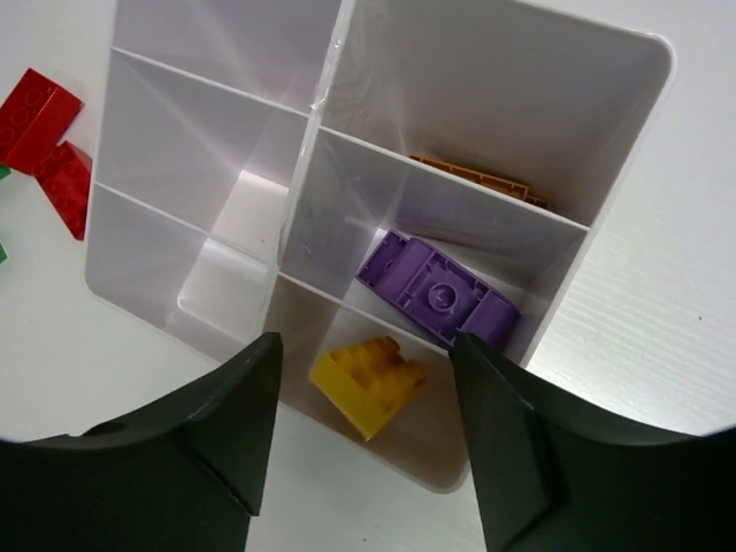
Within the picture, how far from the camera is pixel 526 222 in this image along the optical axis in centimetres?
14.6

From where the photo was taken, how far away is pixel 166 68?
0.170 metres

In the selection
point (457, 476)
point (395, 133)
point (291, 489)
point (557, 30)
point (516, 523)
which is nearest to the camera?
point (516, 523)

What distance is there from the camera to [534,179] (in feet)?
0.712

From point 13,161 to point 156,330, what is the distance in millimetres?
200

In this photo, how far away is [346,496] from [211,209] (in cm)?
18.0

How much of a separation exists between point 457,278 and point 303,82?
0.135 m

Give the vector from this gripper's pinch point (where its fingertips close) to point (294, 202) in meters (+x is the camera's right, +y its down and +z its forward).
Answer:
(-0.026, -0.050, 0.013)

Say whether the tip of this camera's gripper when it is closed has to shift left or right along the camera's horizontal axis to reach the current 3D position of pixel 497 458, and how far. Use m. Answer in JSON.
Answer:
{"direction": "right", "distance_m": 0.030}

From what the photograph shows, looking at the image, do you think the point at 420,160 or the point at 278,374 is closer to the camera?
the point at 278,374

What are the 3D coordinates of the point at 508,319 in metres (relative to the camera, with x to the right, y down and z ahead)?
(0.058, 0.016, 0.198)

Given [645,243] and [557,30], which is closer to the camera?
[557,30]

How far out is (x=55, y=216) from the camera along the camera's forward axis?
0.998 ft

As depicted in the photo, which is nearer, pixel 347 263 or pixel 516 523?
pixel 516 523

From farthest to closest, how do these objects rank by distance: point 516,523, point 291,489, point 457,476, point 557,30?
point 291,489
point 457,476
point 557,30
point 516,523

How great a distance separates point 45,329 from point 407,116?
264 mm

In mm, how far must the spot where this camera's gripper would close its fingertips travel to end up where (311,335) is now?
83

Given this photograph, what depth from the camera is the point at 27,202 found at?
0.311 meters

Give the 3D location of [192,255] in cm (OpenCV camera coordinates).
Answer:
(-11.2, -1.6, 27.4)

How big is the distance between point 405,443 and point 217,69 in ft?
0.681

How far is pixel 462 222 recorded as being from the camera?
181 mm

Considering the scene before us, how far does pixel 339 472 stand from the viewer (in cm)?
23.9

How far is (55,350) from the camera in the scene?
11.18 inches

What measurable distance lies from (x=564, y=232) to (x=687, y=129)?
16.5 centimetres

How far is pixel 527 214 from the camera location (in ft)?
0.455

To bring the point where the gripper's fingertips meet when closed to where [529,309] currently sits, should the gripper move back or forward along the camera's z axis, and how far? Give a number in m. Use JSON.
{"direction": "forward", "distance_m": 0.035}

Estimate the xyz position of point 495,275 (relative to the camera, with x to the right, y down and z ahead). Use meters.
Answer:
(0.061, -0.003, 0.234)
